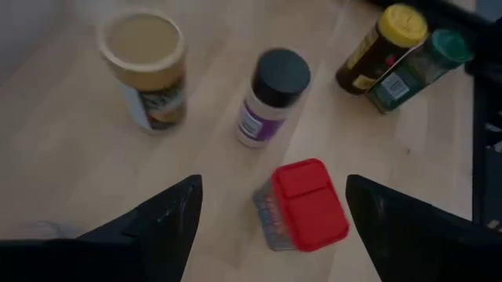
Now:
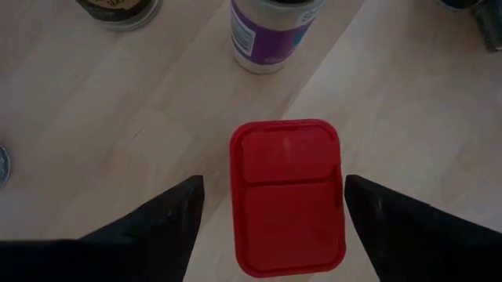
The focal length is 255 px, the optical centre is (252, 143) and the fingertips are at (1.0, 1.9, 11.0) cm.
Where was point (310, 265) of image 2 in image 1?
[333, 236]
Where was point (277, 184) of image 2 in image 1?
[300, 195]
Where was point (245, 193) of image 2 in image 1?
[288, 204]
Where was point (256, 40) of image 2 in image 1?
[262, 127]
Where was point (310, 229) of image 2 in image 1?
[323, 215]
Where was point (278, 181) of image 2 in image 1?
[300, 193]
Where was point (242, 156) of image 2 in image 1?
[282, 183]
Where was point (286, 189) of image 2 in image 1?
[305, 196]
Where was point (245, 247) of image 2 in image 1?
[298, 234]
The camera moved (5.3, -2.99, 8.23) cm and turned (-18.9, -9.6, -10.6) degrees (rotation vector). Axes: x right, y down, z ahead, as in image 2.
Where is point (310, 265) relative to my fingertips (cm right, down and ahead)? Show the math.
In image 1: (333, 236)
Lens distortion: small
Corrected for the turn = (333, 236) rotated by (18.9, 9.6, 10.6) degrees = (364, 168)
Shift in y = 168 - 265 = -97 px
Pixels from centre = 168 - 143 = 25 px
Depth = (focal length × move down - pixels from centre × move ahead) / shift = (255 × (-2.99) - 25 × 8.23) / (-97) = (-762.45 - 205.75) / (-97) = -968.2 / (-97) = 10.0 cm
Right of the camera = (x - centre x) × depth / focal length = (310 - 252) × 10.0 / 255 = 2.3 cm
Down from the camera = (y - centre y) × depth / focal length = (265 - 143) × 10.0 / 255 = 4.8 cm
From the fingertips = (right, down, depth) - fingertips = (2.3, 4.8, 10.0) - (1.0, 1.9, 11.0) = (1.3, 2.9, -1.0) cm
Would closing now pinch that exact spot? no
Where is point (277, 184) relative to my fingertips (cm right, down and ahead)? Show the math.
In image 1: (300, 195)
Lens distortion: small
Corrected for the turn = (300, 195) rotated by (18.9, 9.6, 10.6) degrees = (342, 123)
Shift in x = 342 - 277 = 65 px
Pixels from centre = 342 - 252 = 90 px
Depth = (focal length × move right - pixels from centre × move ahead) / shift = (255 × 5.3 - 90 × 8.23) / 65 = (1351.5 - 740.7) / 65 = 610.8 / 65 = 9.4 cm
Right of the camera = (x - centre x) × depth / focal length = (277 - 252) × 9.4 / 255 = 0.9 cm
Down from the camera = (y - centre y) × depth / focal length = (184 - 143) × 9.4 / 255 = 1.5 cm
From the fingertips = (right, down, depth) - fingertips = (0.9, 1.5, 9.4) - (1.0, 1.9, 11.0) = (-0.1, -0.4, -1.6) cm
Would closing now pinch that exact spot? yes
